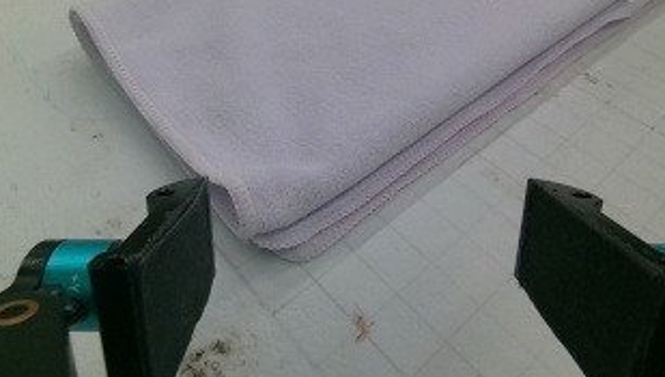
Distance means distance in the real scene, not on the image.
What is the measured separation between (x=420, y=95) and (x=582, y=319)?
0.152m

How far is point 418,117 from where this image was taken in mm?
215

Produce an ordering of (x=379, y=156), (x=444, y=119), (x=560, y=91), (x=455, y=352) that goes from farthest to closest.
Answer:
(x=560, y=91) > (x=444, y=119) > (x=379, y=156) > (x=455, y=352)

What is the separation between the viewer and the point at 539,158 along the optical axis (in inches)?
8.55

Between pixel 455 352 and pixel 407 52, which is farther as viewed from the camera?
pixel 407 52

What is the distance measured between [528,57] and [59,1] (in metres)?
0.285

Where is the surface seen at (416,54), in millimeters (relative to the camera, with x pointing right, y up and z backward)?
(43, 68, -240)

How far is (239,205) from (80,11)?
0.504ft

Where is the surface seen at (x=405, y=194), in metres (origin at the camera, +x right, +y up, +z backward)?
(0.031, -0.003, -0.202)

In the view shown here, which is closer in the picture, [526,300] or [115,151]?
[526,300]

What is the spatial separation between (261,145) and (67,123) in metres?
0.103

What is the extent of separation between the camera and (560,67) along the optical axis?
0.260m

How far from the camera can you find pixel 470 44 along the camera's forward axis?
0.812ft

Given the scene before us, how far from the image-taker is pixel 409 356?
16.0 centimetres

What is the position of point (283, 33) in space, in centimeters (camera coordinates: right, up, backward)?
(-2.6, 8.2, -24.6)

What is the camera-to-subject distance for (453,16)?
0.864 ft

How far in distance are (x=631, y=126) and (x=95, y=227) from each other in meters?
0.252

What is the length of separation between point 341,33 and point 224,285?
0.147m

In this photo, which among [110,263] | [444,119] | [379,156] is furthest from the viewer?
[444,119]

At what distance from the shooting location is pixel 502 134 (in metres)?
0.226

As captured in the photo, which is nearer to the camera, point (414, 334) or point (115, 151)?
point (414, 334)

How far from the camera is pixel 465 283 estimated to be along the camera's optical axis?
0.177 m

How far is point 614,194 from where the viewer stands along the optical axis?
0.206 metres
